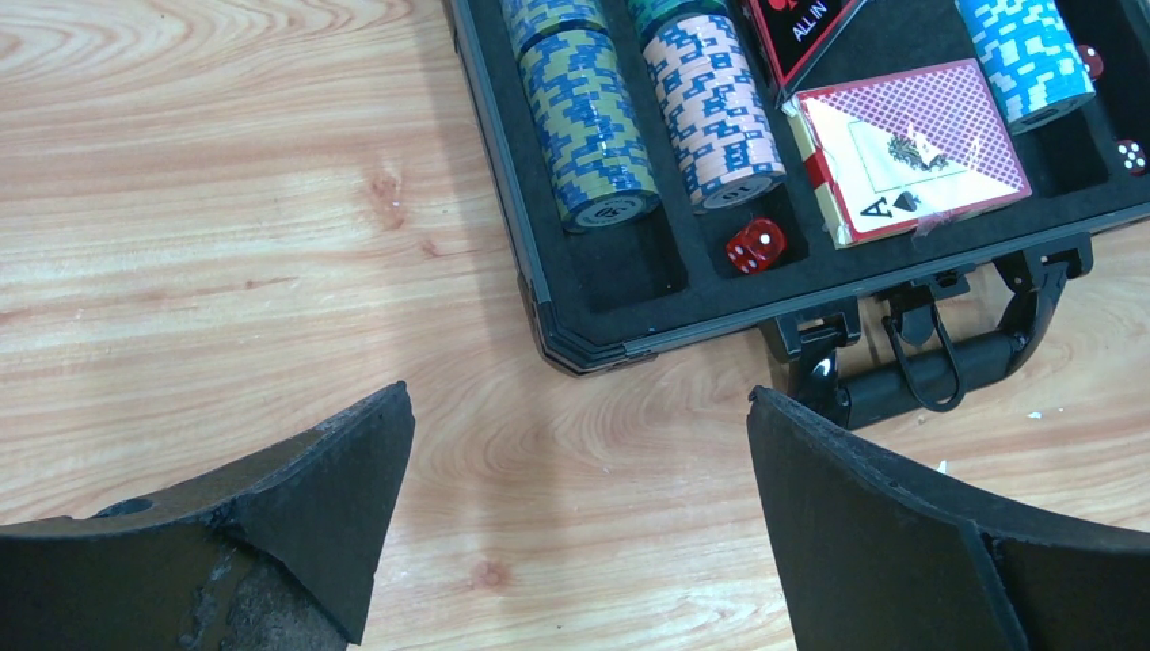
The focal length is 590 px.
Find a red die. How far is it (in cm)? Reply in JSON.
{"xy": [756, 247], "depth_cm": 23.3}
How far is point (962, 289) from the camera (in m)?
0.238
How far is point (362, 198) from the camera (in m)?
0.262
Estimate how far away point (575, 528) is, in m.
0.247
